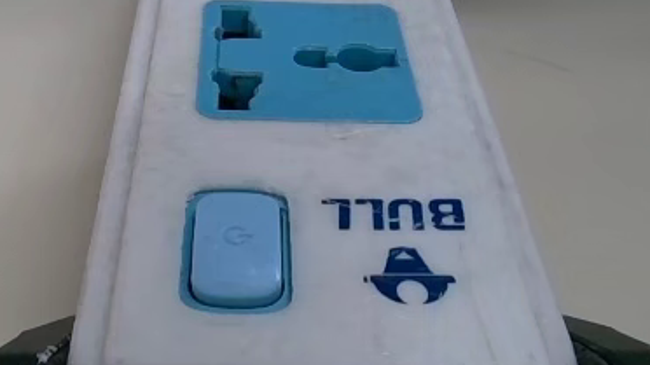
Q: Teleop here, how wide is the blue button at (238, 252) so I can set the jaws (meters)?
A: 0.011
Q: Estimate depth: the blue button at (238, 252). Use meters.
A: 0.081
